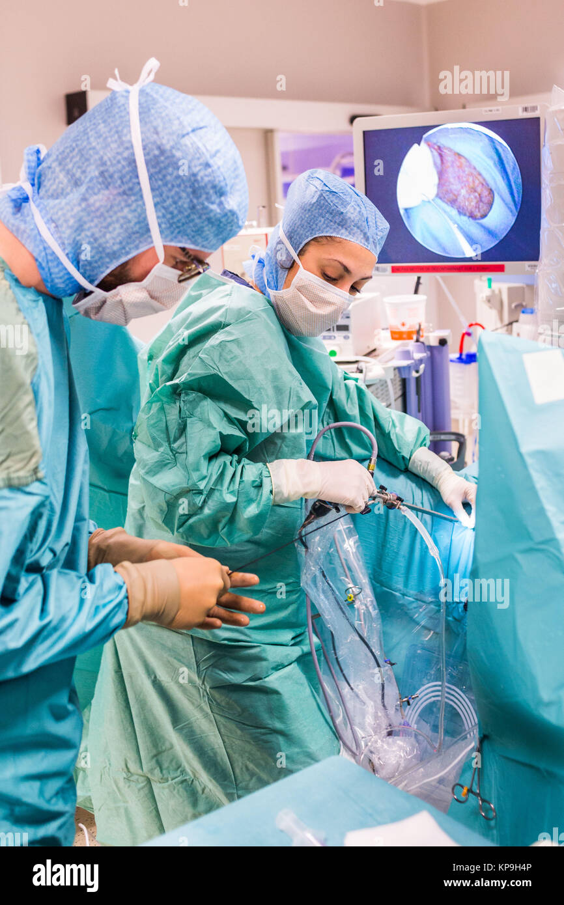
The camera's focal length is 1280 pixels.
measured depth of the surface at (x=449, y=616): 1.94m
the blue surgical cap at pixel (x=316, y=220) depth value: 2.01m
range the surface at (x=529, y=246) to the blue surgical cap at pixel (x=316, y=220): 0.71m
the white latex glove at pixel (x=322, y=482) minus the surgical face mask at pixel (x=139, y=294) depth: 0.33m
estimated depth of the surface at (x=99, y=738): 2.20m
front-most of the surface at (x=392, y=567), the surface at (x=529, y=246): the surface at (x=392, y=567)
